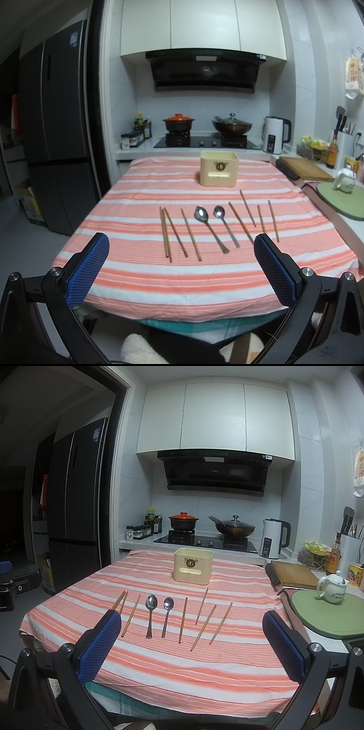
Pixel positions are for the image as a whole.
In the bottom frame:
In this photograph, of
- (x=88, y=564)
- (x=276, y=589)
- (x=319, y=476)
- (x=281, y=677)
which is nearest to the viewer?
(x=281, y=677)

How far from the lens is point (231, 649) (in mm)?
358

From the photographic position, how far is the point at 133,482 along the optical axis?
1.344 meters

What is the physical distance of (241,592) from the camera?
663 millimetres

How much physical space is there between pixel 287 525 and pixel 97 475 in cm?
136.8

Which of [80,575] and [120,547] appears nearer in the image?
[120,547]

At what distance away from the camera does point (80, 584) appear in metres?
0.648

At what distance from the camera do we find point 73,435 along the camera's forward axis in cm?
113.6

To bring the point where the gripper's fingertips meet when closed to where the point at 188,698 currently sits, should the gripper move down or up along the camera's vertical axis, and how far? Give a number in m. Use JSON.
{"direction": "down", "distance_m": 0.228}

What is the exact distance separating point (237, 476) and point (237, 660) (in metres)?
1.356

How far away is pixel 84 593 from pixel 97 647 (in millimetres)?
630

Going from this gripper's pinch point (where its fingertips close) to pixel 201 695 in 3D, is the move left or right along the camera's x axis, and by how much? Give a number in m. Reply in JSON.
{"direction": "right", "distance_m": 0.025}

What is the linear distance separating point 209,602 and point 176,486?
126.2cm

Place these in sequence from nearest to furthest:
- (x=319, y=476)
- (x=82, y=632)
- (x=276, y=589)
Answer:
(x=82, y=632) → (x=276, y=589) → (x=319, y=476)

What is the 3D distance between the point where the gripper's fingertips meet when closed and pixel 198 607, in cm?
46.3

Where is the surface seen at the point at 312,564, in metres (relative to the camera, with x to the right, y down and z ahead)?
(0.791, 0.086, 0.821)

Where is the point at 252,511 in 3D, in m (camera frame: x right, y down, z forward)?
(0.648, -0.354, 1.489)

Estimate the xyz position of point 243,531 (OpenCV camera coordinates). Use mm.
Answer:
(448, -125, 1191)

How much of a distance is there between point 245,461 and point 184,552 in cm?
89.5

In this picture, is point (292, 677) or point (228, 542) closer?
point (292, 677)

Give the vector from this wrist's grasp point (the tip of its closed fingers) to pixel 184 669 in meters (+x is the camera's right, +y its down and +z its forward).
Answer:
(-0.007, 0.210, 0.171)

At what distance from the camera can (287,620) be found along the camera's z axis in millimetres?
442

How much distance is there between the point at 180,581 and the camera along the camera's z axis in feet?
2.490

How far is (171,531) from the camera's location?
1401 millimetres

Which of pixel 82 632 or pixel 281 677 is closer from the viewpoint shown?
pixel 281 677

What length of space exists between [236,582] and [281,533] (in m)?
0.486

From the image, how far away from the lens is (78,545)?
4.275ft
